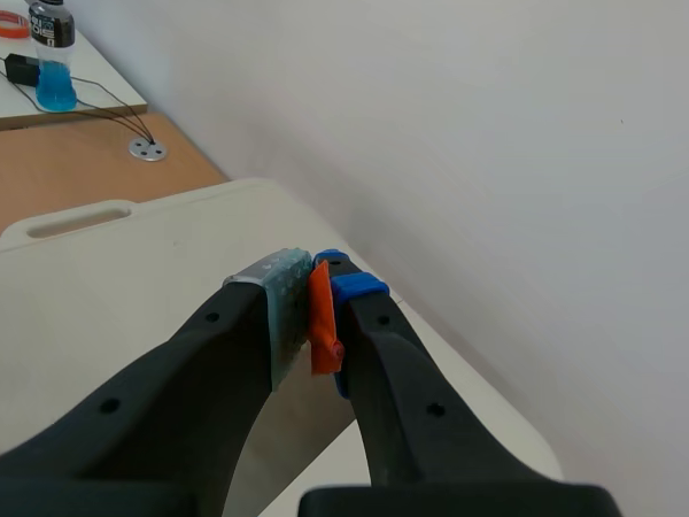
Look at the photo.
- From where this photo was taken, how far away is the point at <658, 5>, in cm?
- About 41.7 centimeters from the camera.
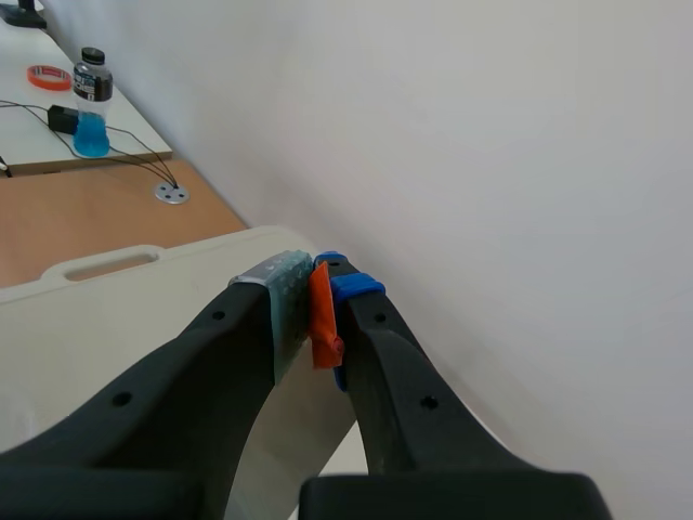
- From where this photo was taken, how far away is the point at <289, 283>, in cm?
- About 11.4 centimeters from the camera.
